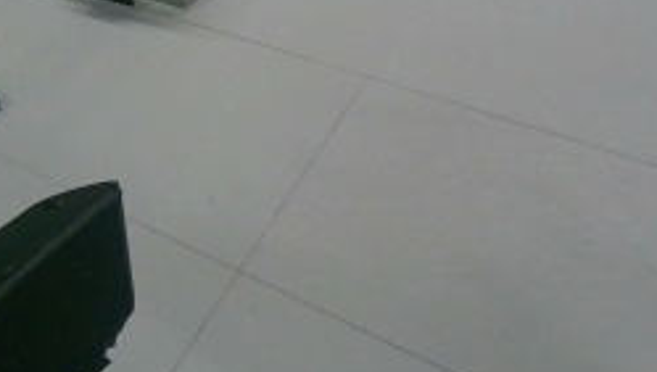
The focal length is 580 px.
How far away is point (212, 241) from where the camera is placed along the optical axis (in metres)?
0.200

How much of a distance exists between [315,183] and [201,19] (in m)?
0.108

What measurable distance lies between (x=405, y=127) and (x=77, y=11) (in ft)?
0.570

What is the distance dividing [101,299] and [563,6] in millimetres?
224

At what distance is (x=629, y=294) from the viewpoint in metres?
0.169

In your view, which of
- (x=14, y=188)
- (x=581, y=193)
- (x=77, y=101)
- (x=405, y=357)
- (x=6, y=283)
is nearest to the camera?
(x=6, y=283)

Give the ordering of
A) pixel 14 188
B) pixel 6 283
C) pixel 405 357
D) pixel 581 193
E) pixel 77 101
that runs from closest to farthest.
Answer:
pixel 6 283
pixel 405 357
pixel 581 193
pixel 14 188
pixel 77 101

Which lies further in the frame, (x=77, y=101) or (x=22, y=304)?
(x=77, y=101)

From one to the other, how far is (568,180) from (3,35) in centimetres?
26.1

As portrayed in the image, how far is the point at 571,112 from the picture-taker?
208 mm

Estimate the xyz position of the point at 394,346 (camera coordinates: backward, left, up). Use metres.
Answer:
(-0.171, -0.020, -0.048)

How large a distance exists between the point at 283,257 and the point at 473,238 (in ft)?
0.206

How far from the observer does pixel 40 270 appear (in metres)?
0.069

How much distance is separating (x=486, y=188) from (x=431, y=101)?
44mm

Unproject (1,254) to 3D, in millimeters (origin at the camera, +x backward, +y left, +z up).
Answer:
(-70, 39, -8)

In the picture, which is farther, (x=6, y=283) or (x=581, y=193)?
(x=581, y=193)

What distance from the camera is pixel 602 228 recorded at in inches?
7.16

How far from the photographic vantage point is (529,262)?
0.179m

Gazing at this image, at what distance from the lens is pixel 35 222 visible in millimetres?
77

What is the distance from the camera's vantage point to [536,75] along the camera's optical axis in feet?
0.720

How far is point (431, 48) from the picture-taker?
234 mm

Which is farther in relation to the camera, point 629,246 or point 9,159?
point 9,159

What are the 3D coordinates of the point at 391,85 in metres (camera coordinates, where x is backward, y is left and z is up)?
(-0.227, -0.025, 0.040)
